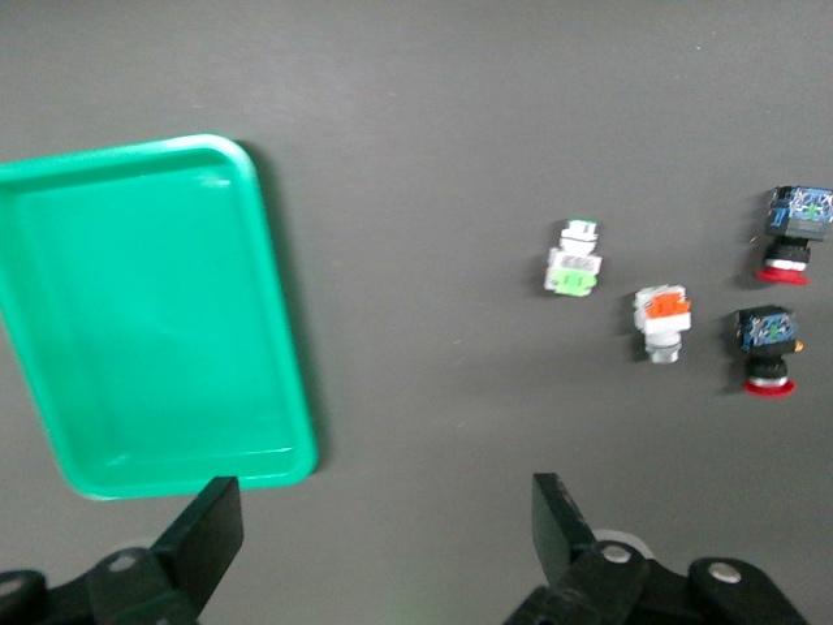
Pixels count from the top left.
**Question:** what sideways move puts the gripper in line with the green tray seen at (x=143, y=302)? I need it in centimetres.
**Answer:** left: 25.5

**Question:** Using the camera on my hand, how far up or down is the green tray from where I point? I need it in centimetres.
**Answer:** up: 4.9

**Question:** In gripper-forward terms, how far away is the green tray from the tips? I need it in centimetres.
**Answer:** 32.1

